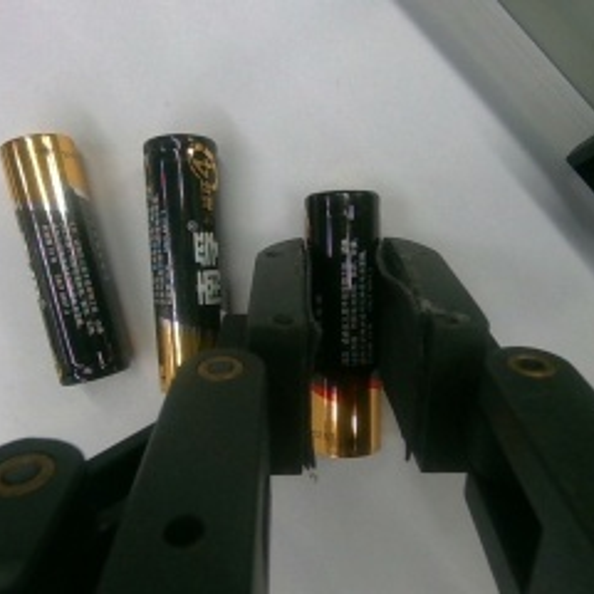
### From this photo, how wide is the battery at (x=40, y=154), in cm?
1.3 cm

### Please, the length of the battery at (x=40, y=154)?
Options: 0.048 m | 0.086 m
0.048 m

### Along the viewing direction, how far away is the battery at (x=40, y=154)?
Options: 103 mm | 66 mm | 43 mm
103 mm

